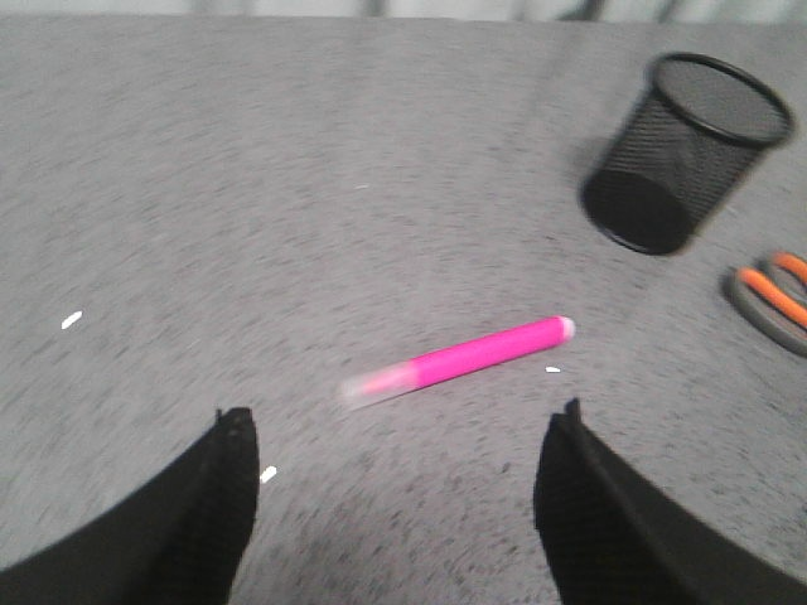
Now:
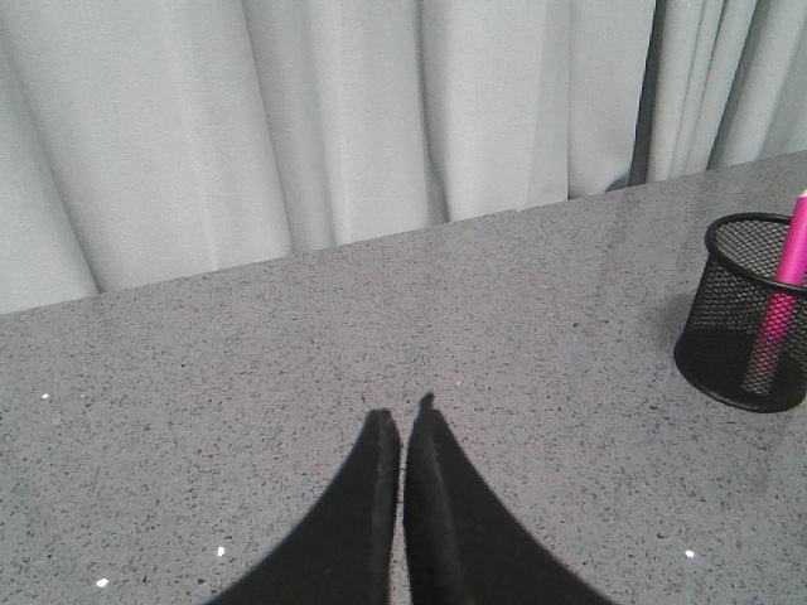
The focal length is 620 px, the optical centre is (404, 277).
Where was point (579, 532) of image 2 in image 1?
[455, 339]
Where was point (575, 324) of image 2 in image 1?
[493, 148]
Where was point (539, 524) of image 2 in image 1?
[417, 329]
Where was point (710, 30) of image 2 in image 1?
out of view
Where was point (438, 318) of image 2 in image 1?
[352, 116]
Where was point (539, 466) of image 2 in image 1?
[429, 276]
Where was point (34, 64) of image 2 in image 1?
out of view
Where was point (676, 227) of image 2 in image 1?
[612, 70]
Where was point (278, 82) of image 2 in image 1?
out of view
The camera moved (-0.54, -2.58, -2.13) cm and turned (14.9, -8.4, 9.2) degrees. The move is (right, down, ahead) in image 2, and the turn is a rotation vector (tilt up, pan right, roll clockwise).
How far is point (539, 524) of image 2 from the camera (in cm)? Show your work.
In image 1: (417, 329)
Lens distortion: small
Without the rotation = (417, 329) rotated by (-14.9, 8.4, -9.2) degrees = (535, 490)
Parallax in y = 490 - 524 = -34 px
Pixels from centre = 490 - 277 = 213 px
Depth = (focal length * move down - pixels from centre * move ahead) / parallax = (620 * (-2.58) - 213 * (-2.13)) / (-34) = (-1599.6 - (-453.69)) / (-34) = -1145.91 / (-34) = 33.7 cm
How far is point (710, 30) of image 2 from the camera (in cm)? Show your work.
In image 1: out of view, so can't triangulate
Depth by eye ~ 57.9 cm
